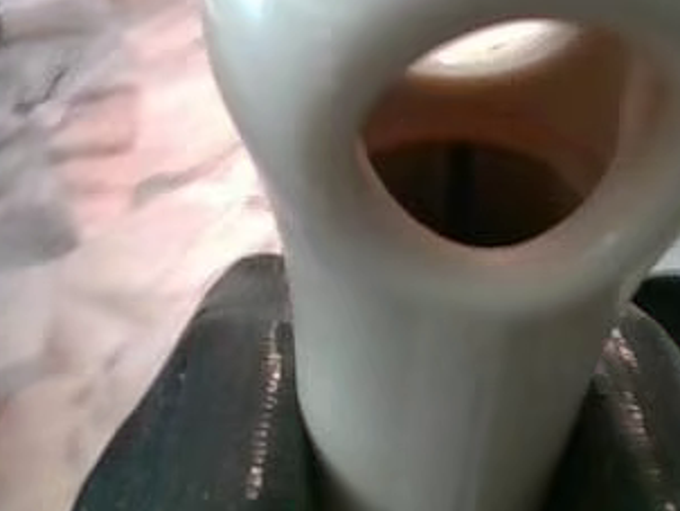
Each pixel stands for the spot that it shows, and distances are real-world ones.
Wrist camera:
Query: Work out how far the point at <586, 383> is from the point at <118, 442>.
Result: 3.4cm
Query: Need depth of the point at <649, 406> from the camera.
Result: 6.7cm
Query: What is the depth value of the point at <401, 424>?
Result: 6.1cm
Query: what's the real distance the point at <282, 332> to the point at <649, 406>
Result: 2.8cm
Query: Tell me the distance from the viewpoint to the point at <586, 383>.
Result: 6.4cm
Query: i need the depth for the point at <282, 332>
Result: 7.0cm
